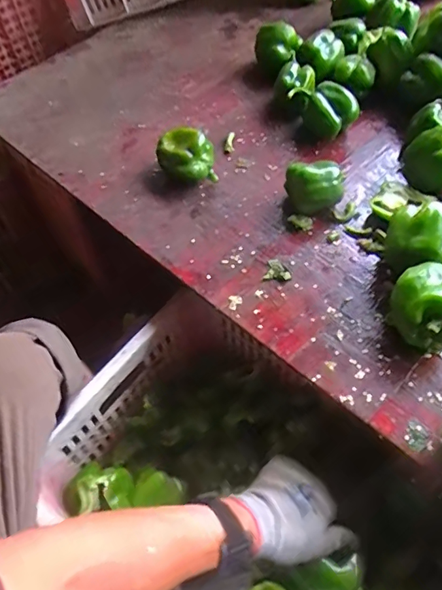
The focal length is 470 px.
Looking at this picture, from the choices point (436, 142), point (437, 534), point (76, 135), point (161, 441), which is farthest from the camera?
point (76, 135)

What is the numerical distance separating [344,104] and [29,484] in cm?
65.4

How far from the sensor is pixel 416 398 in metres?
0.50

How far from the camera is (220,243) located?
0.64 metres

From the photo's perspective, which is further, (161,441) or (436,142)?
(161,441)

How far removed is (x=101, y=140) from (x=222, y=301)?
0.40 metres

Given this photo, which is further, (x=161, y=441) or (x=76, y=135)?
(x=76, y=135)

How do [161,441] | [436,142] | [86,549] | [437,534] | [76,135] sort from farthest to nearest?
[76,135]
[161,441]
[436,142]
[437,534]
[86,549]

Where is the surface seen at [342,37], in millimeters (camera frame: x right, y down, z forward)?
(206, -438, 805)

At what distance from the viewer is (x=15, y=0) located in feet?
3.41

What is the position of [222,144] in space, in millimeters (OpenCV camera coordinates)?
(3, -242, 760)

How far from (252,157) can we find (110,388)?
0.41 m

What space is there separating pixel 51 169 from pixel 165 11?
0.48 metres

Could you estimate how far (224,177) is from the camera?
724mm

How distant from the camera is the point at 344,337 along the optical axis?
54.7cm

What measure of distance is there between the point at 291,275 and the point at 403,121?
347 millimetres

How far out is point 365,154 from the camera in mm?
738

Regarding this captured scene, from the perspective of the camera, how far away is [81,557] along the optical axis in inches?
12.68

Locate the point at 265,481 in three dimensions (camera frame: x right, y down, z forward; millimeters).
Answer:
(48, 203, 515)

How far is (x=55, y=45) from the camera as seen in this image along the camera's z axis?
3.786ft

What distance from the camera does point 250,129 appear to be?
774 millimetres

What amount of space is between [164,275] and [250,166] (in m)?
0.52

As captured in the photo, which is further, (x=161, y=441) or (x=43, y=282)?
(x=43, y=282)
